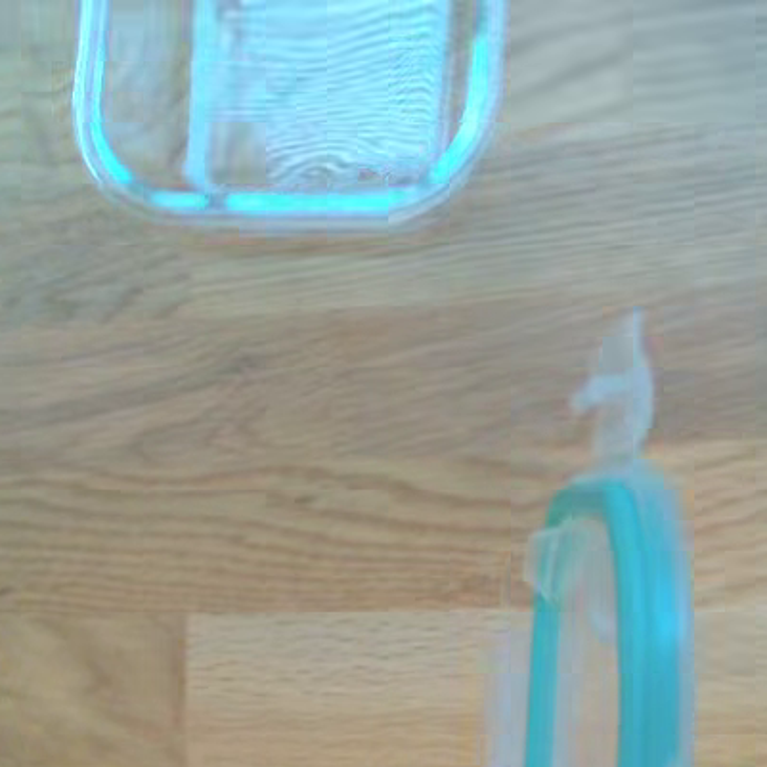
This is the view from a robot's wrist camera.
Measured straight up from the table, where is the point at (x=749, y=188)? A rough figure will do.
About 0 cm

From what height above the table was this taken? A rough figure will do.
About 37 cm

